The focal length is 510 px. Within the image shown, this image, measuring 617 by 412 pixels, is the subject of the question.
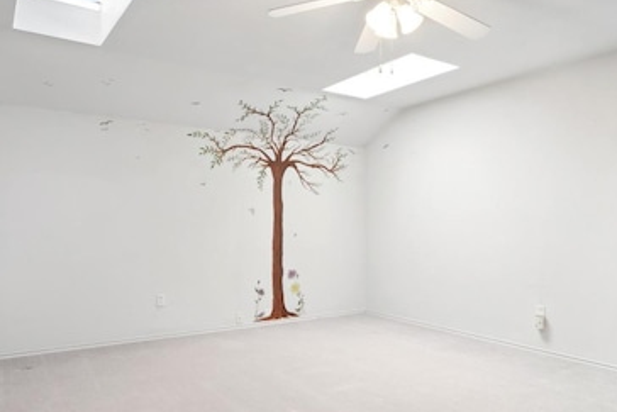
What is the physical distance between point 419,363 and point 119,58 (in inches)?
134

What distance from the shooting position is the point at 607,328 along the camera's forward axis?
384 centimetres

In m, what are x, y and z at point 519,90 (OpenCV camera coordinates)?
(1.92, -1.04, 4.55)

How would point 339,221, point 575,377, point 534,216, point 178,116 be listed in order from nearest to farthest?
1. point 575,377
2. point 534,216
3. point 178,116
4. point 339,221

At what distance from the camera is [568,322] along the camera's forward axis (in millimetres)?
4102

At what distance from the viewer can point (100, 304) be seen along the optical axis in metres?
4.98

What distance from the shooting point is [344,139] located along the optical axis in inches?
246

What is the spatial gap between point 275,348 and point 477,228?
227 cm

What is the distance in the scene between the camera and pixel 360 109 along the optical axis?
223 inches

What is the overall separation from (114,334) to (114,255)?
761mm

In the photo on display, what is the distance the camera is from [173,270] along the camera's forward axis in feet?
17.5

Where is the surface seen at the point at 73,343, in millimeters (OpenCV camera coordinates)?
(-2130, 1265, 4844)

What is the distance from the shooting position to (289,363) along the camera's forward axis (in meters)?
4.16

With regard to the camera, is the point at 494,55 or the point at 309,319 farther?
the point at 309,319

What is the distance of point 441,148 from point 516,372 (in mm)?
2495

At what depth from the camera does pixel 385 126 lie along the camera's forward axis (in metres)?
6.16

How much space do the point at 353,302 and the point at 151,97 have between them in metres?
3.34

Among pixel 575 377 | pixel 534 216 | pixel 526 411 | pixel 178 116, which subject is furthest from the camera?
pixel 178 116

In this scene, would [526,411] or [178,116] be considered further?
[178,116]

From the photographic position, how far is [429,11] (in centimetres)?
266

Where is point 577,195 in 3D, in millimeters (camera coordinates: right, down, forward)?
(2245, -85, 4109)

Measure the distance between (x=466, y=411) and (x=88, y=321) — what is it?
3564mm

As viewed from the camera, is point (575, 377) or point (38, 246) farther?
point (38, 246)
